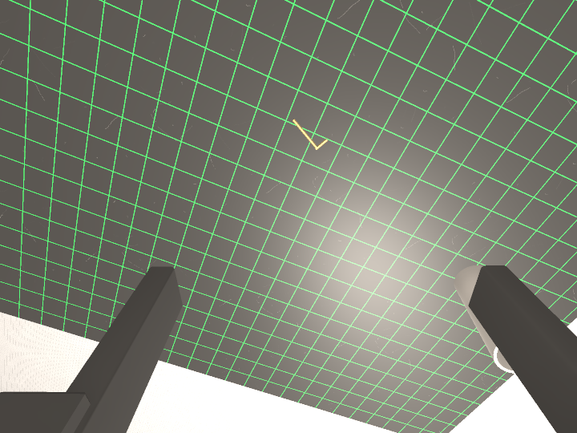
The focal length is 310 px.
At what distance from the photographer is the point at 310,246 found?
0.38 meters

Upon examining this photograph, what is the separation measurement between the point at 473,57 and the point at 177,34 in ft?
0.91

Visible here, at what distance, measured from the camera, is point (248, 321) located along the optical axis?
437 millimetres

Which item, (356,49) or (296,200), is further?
(296,200)

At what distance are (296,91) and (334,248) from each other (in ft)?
0.61

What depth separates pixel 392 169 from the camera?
0.34 meters

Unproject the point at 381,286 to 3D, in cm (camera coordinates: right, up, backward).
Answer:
(12.2, -9.2, -40.3)

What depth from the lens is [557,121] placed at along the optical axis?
308mm

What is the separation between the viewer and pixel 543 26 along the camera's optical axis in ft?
0.90

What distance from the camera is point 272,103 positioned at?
1.016ft

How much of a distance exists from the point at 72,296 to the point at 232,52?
38.8 centimetres

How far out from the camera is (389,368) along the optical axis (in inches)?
18.42

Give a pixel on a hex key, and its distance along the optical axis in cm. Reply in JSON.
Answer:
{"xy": [308, 137], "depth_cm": 32.1}

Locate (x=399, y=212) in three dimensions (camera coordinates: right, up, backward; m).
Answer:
(0.128, 0.005, -0.356)

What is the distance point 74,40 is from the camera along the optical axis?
0.29 metres

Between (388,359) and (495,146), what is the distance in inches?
12.82

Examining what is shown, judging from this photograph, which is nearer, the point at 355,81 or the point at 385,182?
the point at 355,81

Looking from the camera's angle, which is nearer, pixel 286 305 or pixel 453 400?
pixel 286 305
